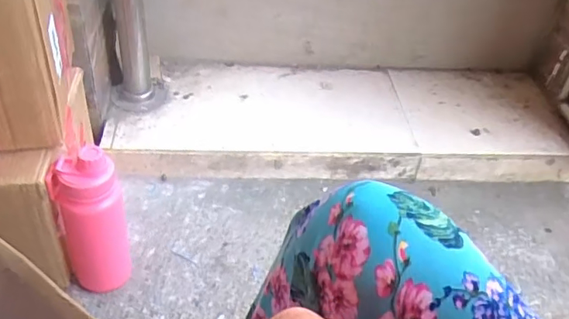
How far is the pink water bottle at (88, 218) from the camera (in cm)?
72.5
